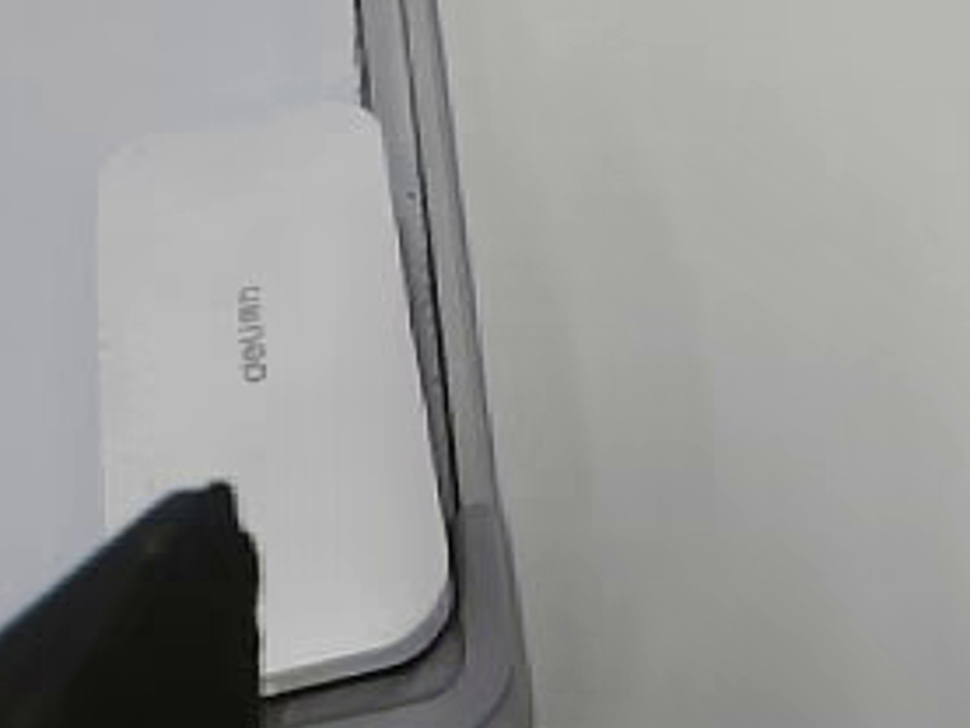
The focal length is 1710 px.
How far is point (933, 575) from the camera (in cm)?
35.2
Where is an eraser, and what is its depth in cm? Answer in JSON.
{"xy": [267, 390], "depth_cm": 35.8}
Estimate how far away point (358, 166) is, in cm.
38.5
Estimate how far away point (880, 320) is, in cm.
38.9
